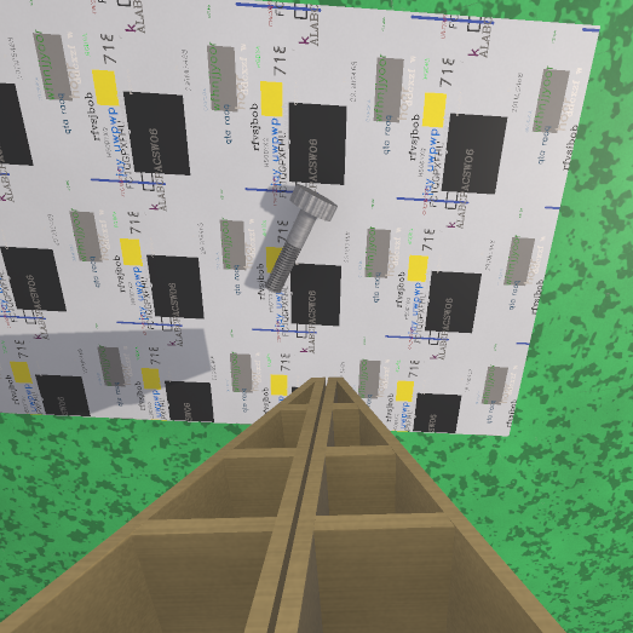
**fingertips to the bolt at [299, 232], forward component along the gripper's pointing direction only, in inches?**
about 1.6 inches

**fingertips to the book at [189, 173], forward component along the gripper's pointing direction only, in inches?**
about 2.0 inches

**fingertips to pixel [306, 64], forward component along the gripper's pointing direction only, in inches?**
about 2.0 inches

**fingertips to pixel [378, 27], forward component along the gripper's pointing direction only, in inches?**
about 2.0 inches

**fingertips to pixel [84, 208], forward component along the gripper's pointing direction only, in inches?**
about 2.0 inches

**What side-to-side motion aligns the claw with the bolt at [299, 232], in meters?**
left: 0.011 meters

